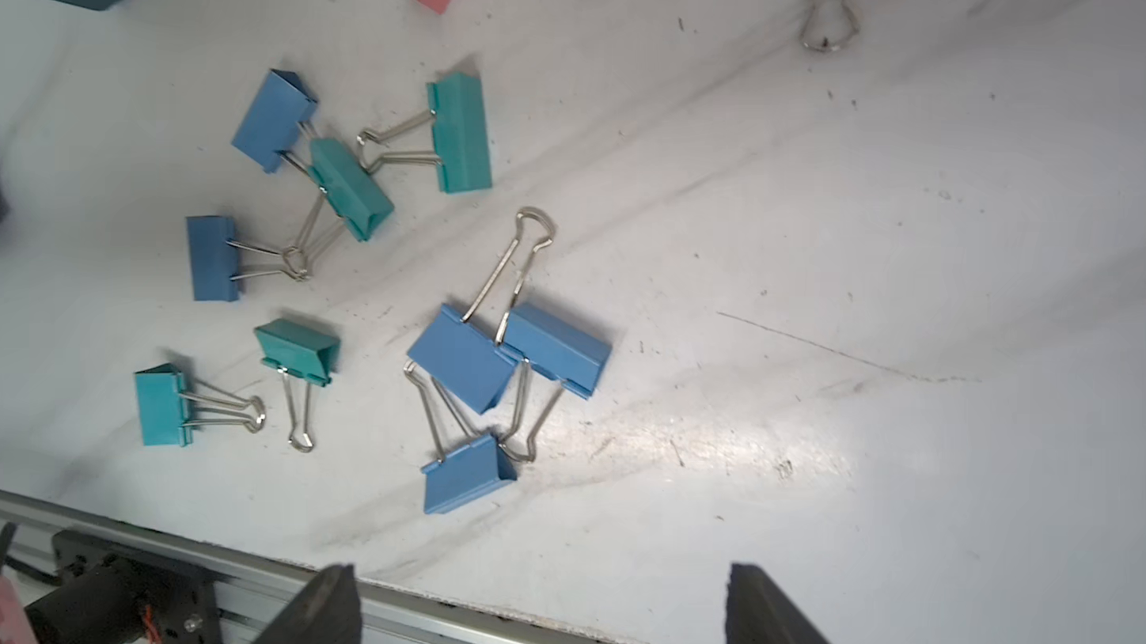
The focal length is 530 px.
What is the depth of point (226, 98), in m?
0.325
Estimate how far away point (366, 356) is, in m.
0.315
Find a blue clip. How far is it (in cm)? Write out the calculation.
Location: (284, 104)
Edges: (249, 156), (300, 79)
Span in pixels = √((300 - 249)² + (156 - 79)²) = 92 px
True span ≈ 5.3 cm
Depth = focal length · true span / span in pixels = 530 · 5.3 / 92 = 30.5 cm
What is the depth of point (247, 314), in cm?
34.7
